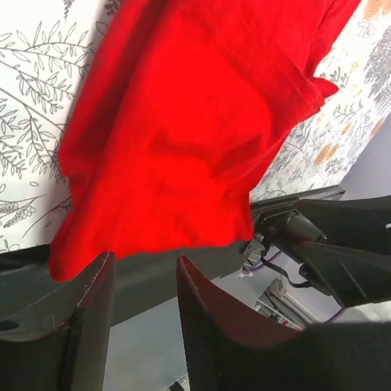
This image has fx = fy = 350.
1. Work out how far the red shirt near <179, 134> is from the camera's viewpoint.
19.3 cm
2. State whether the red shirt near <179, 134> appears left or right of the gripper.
right
